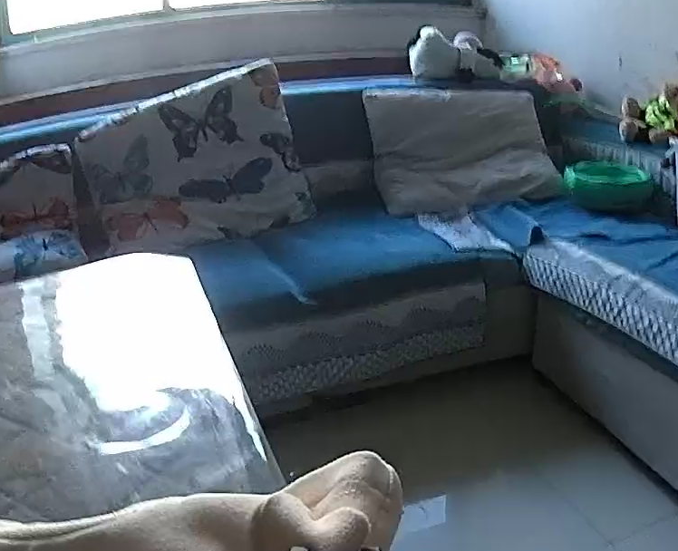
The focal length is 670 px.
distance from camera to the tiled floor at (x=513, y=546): 1160 mm
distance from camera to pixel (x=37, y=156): 1807 mm
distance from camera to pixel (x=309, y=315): 1521 mm
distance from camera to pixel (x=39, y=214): 1793 mm
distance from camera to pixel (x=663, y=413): 1254 mm
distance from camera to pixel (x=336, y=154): 2163 mm
